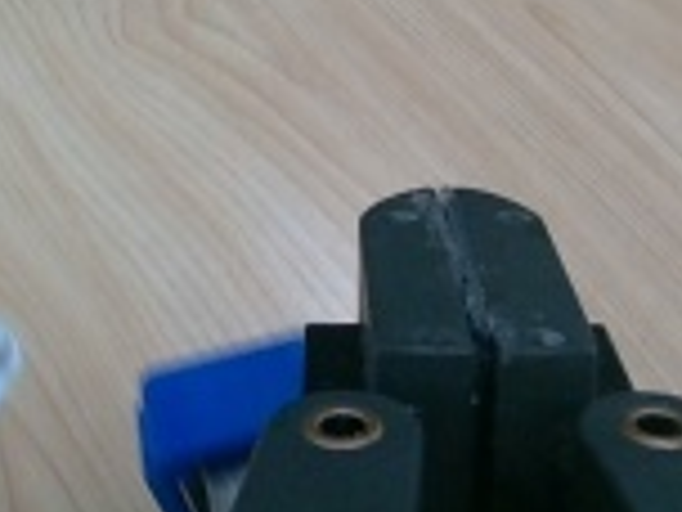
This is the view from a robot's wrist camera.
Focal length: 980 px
- please estimate depth for the surface at 522,2
Report lengths in cm. No need to be exact. Answer in a sentence.
- The camera sees the surface at 522,2 at a depth of 36 cm.
- depth of the surface at 91,204
Report lengths in cm. No need to be exact. Answer in a sentence.
- The surface at 91,204 appears at a camera distance of 31 cm.
- What distance separates the surface at 11,226 from the camera? Report lengths in cm. No need to be exact. Answer in a sentence.
- From the look of it, the surface at 11,226 is 31 cm from the camera.
- Work out how far the surface at 446,325 is from the camera's viewpoint. Report lengths in cm. No need to be exact. Answer in a sentence.
- The scene depth at the surface at 446,325 is 8 cm.
